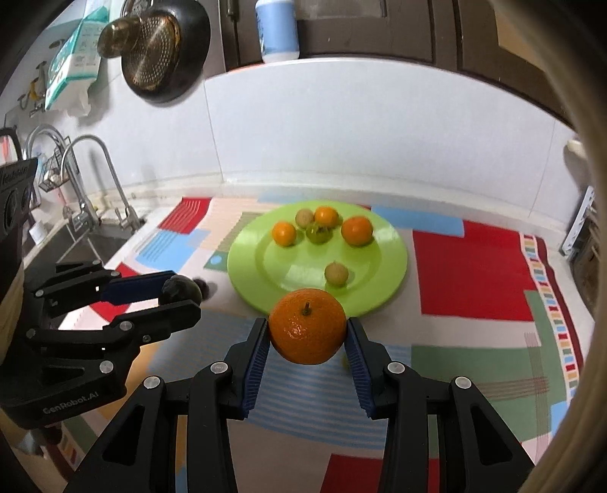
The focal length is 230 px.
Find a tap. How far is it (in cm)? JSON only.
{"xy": [131, 220], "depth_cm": 40.4}
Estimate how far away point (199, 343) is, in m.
0.210
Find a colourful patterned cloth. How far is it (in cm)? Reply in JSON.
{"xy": [479, 308], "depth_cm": 21.2}
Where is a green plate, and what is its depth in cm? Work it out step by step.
Position in the image: (264, 271)
Edge pixels: (228, 254), (407, 261)
Span in pixels = √((407 - 228)² + (261 - 254)²) = 179 px
True span ≈ 21.5 cm
Depth = focal length × true span / span in pixels = 230 × 21.5 / 179 = 27.6 cm
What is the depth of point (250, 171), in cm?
38.1
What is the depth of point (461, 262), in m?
0.265
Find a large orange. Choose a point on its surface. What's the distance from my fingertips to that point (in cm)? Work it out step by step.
Where the fingertips would meet: pixel (308, 325), depth ≈ 12.9 cm
Large orange: pixel (306, 322), depth ≈ 10.4 cm
Forward = object depth - fingertip depth = 10.4 - 12.9 = -2.5 cm
Right of the fingertips ≈ -0.1 cm
Down from the fingertips ≈ -0.8 cm
Total distance = √(forward² + right² + down²) = √((-2.5)² + (-0.1)² + (-0.8)²) = 2.6 cm
